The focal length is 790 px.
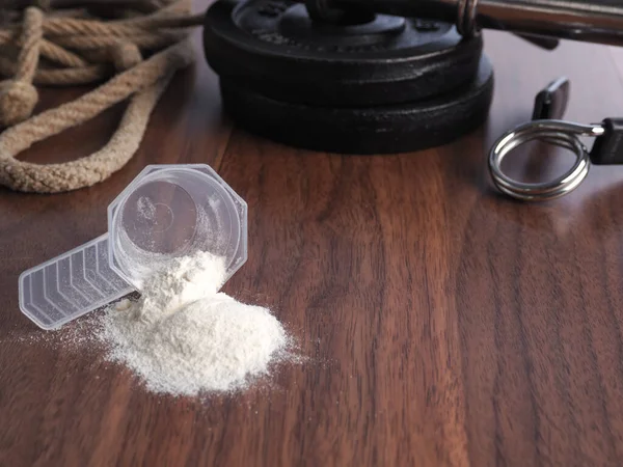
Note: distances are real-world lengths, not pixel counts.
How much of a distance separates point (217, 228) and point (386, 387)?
14 centimetres

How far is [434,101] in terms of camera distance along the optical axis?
0.59 meters

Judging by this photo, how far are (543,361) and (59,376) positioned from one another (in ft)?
0.81

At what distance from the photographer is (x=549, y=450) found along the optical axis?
361 mm

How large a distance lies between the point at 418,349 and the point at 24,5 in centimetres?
50

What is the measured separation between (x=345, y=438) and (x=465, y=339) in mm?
96

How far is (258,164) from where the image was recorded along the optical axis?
586mm

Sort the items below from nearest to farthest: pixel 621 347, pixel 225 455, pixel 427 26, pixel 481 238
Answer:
pixel 225 455
pixel 621 347
pixel 481 238
pixel 427 26

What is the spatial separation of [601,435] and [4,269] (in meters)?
0.34

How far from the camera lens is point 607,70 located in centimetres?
73

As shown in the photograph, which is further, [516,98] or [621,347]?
[516,98]

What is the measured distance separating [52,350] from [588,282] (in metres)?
0.31

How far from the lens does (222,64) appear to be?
0.61m

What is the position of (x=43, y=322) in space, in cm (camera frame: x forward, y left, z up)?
(43, 15, -5)

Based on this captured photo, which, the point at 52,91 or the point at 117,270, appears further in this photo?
the point at 52,91

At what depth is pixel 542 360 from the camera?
0.41 m

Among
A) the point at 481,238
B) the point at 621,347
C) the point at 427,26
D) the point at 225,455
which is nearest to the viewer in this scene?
the point at 225,455

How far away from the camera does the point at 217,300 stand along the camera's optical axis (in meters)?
0.43

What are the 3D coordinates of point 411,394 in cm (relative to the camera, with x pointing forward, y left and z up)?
(39, -5, -8)

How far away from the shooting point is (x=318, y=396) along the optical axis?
387 mm

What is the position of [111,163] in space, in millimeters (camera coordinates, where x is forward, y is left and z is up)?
(557, 141, 49)

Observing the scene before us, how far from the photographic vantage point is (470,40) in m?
0.60

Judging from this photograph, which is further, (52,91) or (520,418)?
(52,91)
